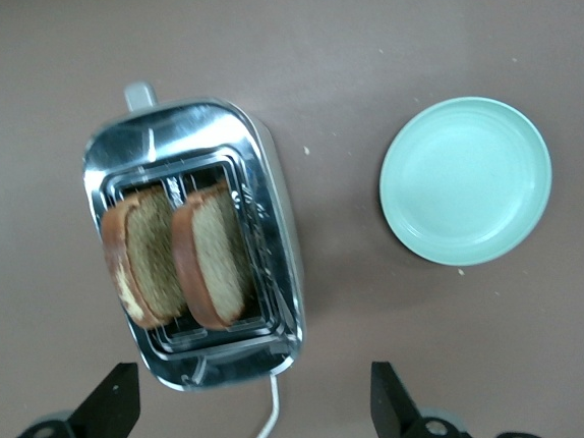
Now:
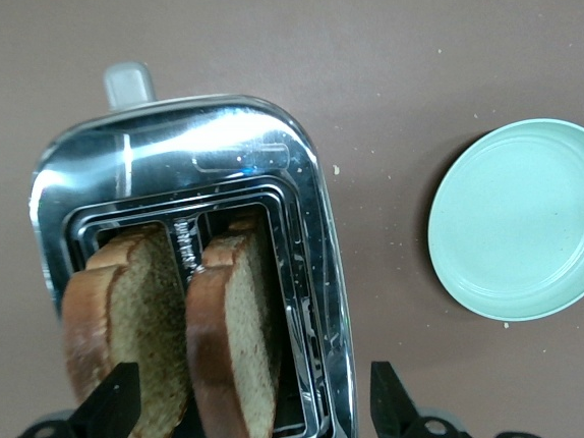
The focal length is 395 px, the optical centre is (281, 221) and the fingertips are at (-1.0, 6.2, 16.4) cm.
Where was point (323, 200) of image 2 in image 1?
[260, 160]
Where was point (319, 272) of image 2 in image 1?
[262, 207]
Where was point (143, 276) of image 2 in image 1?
[151, 215]
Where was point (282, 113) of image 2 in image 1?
[228, 106]
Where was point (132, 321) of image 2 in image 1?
[143, 238]
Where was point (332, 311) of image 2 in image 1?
[272, 233]
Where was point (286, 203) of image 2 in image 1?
[236, 164]
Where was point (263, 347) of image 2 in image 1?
[231, 262]
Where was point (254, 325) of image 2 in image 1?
[222, 245]
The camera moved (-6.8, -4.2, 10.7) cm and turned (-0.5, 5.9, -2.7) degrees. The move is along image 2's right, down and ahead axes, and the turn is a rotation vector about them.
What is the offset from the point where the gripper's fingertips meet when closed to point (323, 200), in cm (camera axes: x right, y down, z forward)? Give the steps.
Match in image 1: (260, 160)
Lens distortion: small
With the camera's turn undone = (260, 160) rotated by (0.5, -5.9, 2.7) degrees = (222, 154)
Shift in x = 222 - 323 = -101 px
Pixels from centre = 222 - 281 = -59 px
Depth = (focal length × move right - pixels from centre × move ahead) / shift = (395 × (-6.8) - (-59) × 10.7) / (-101) = (-2686 - (-631.3)) / (-101) = -2054.7 / (-101) = 20.3 cm
Right of the camera = (x - centre x) × depth / focal length = (323 - 281) × 20.3 / 395 = 2.2 cm
Down from the camera = (y - centre y) × depth / focal length = (200 - 221) × 20.3 / 395 = -1.1 cm
Offset = (right, down, depth) - fingertips = (2.2, -1.1, 20.3) - (-1.0, 6.2, 16.4) = (3.2, -7.3, 3.9) cm
If I closed now, would that point be between the fingertips? no
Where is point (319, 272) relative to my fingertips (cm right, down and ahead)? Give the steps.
Match in image 1: (262, 207)
Lens distortion: small
With the camera's turn undone = (262, 207) rotated by (0.5, -5.9, 2.7) degrees = (222, 202)
Shift in x = 222 - 319 = -97 px
Pixels from centre = 222 - 281 = -59 px
Depth = (focal length × move right - pixels from centre × move ahead) / shift = (395 × (-6.8) - (-59) × 10.7) / (-97) = (-2686 - (-631.3)) / (-97) = -2054.7 / (-97) = 21.2 cm
Right of the camera = (x - centre x) × depth / focal length = (319 - 281) × 21.2 / 395 = 2.0 cm
Down from the camera = (y - centre y) × depth / focal length = (272 - 221) × 21.2 / 395 = 2.7 cm
Offset = (right, down, depth) - fingertips = (2.0, 2.7, 21.2) - (-1.0, 6.2, 16.4) = (3.0, -3.5, 4.8) cm
If I closed now, would that point be between the fingertips? no
